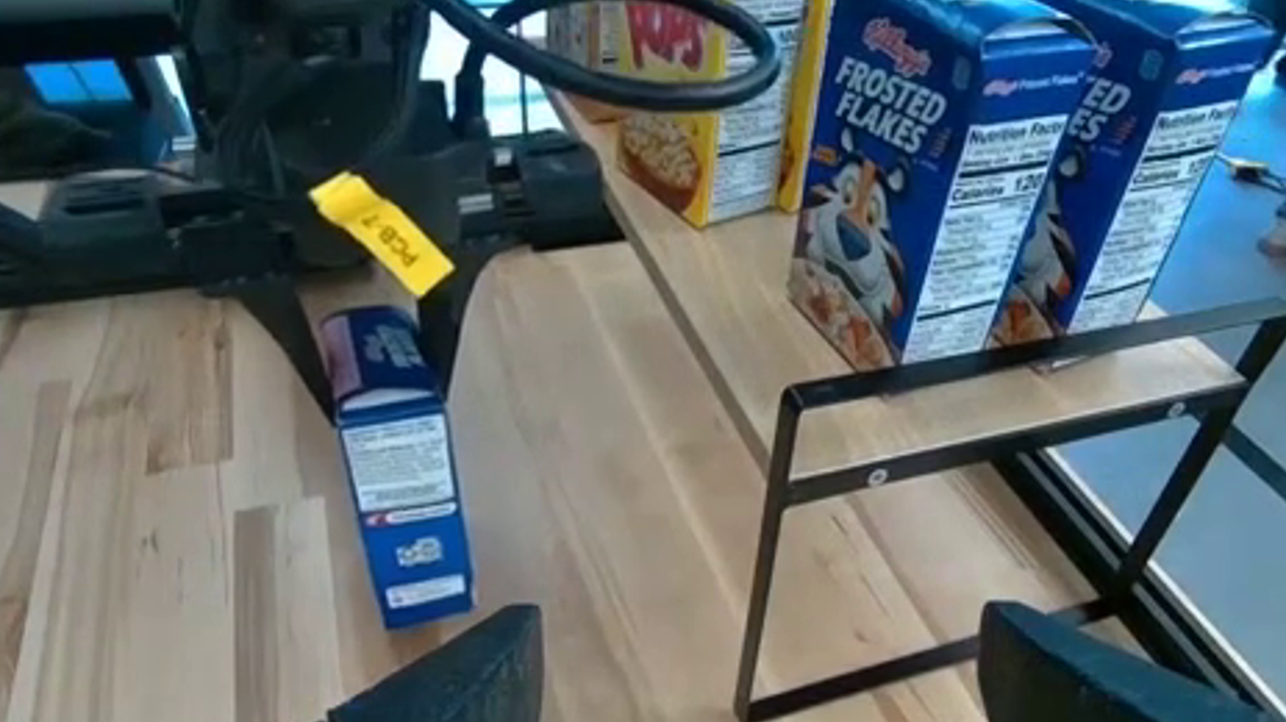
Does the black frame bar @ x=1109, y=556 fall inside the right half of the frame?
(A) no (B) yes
(B) yes
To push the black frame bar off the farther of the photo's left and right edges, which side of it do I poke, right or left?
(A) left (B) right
(B) right
